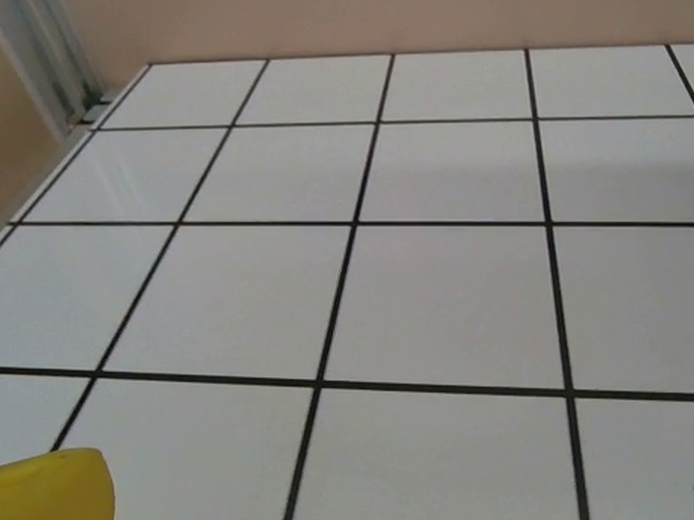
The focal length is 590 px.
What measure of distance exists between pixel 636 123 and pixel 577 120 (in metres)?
0.03

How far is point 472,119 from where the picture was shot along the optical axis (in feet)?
1.22

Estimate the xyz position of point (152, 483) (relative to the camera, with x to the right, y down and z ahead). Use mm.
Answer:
(-71, 82, 222)

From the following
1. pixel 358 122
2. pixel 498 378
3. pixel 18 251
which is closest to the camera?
pixel 498 378

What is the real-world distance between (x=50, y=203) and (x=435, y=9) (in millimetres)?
289

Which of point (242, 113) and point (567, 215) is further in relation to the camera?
point (242, 113)

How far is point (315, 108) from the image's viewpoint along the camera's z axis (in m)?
0.41

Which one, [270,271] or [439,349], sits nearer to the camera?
[439,349]

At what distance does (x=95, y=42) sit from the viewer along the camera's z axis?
19.31 inches

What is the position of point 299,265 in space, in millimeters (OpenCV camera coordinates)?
(-23, 3, 296)

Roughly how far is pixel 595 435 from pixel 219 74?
378mm

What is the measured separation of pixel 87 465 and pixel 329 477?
0.13 meters

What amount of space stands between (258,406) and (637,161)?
0.791 feet

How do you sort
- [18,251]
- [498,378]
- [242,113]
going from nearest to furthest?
[498,378]
[18,251]
[242,113]

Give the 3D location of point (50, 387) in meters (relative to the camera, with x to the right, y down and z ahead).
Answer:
(-0.127, 0.055, 0.263)

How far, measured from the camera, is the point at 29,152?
18.43 inches

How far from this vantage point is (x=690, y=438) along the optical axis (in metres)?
0.20

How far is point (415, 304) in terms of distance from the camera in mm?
266

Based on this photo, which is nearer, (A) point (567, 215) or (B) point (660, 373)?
(B) point (660, 373)

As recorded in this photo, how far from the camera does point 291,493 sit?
0.21 m

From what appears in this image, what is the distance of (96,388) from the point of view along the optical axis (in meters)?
0.26

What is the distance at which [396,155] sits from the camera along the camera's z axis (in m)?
0.35

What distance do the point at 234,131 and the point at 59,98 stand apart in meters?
0.18
